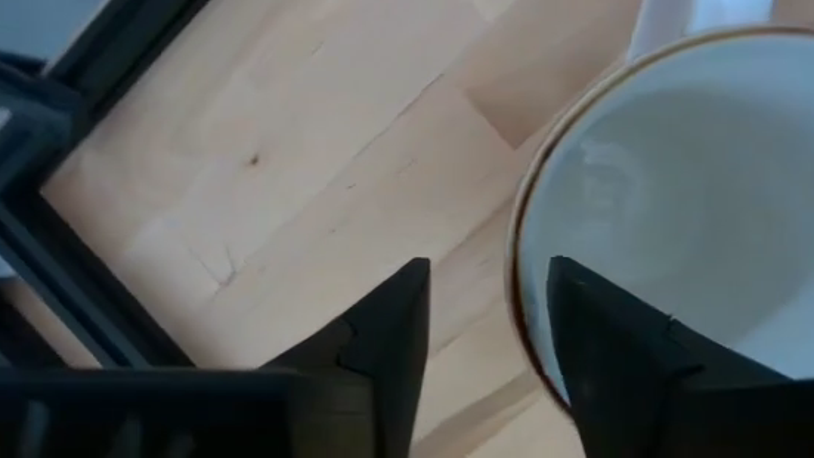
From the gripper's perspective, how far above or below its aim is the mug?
Up: 41 millimetres
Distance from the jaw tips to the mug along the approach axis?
8 millimetres
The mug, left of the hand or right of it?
Right
